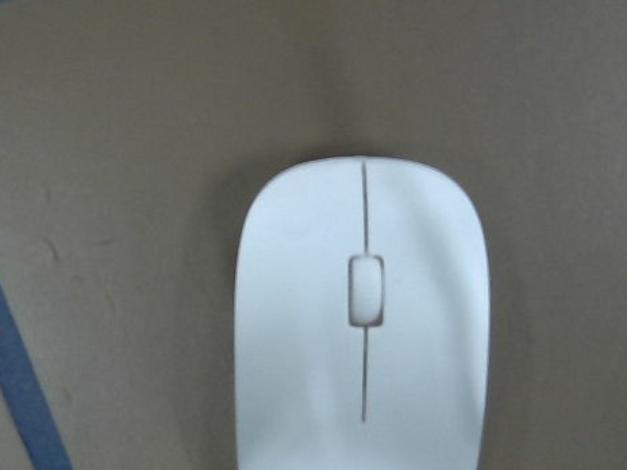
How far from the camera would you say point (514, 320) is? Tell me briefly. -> In this image, the depth of point (514, 320) is roughly 16.2 cm.
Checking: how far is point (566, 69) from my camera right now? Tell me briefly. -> Along the camera's viewing axis, point (566, 69) is 14.6 cm out.
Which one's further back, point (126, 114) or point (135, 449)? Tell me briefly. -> Ranking point (126, 114) and point (135, 449) by depth, the farther comes out as point (135, 449).
